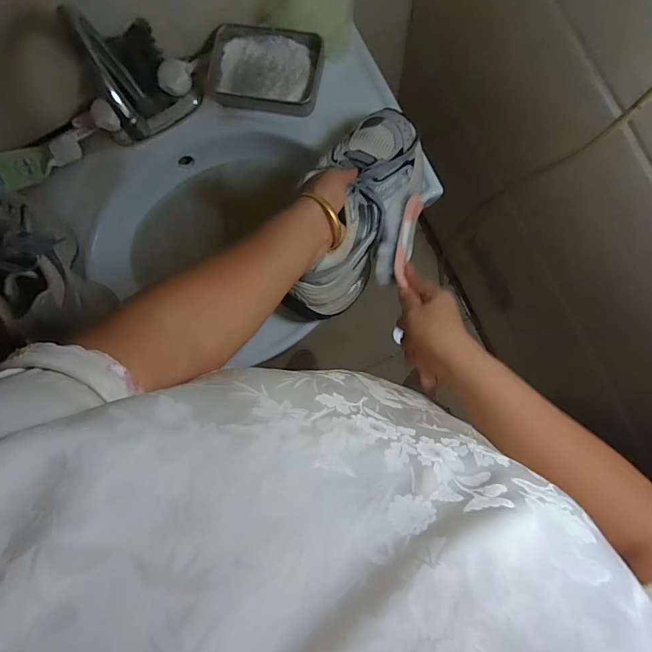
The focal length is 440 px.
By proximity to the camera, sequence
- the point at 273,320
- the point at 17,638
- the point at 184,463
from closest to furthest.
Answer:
1. the point at 17,638
2. the point at 184,463
3. the point at 273,320

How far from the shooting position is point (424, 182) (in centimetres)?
55.6

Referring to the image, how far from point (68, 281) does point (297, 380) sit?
0.400m

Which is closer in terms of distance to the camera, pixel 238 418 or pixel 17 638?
pixel 17 638

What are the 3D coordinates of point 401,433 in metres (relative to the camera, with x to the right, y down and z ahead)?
(0.042, 0.061, 0.248)

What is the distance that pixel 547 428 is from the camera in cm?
33.1

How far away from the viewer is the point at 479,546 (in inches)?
6.45

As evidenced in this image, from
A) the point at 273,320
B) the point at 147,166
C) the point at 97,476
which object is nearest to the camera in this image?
the point at 97,476

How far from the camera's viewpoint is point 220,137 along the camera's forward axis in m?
0.623

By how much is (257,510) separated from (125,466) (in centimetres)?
5.1

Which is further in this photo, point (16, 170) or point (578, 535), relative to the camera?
point (16, 170)

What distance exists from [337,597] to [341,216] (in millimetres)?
372

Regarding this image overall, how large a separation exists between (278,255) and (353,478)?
0.749ft

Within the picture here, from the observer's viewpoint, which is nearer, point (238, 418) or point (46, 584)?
point (46, 584)

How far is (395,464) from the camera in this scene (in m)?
0.215

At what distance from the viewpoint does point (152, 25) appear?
0.538m

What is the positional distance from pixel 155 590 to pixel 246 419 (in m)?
0.079

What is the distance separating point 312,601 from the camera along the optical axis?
149mm

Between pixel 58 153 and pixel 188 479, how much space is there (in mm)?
586

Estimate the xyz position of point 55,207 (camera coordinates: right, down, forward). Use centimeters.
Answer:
(-36.4, -16.0, 59.5)

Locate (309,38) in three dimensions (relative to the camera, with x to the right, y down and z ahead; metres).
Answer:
(-0.021, -0.370, 0.568)

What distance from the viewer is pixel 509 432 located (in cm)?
34.5

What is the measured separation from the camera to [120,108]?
0.412m
